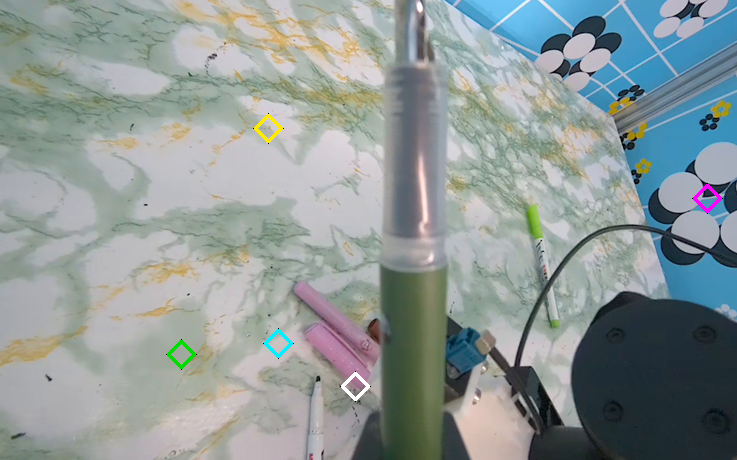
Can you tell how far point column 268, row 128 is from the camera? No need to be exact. about 0.33 m
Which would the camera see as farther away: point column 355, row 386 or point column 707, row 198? point column 707, row 198
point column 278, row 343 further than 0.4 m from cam no
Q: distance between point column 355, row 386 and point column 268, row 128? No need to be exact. about 0.20 m
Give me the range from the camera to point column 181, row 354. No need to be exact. about 0.25 m
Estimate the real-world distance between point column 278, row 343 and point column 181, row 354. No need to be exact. about 0.06 m
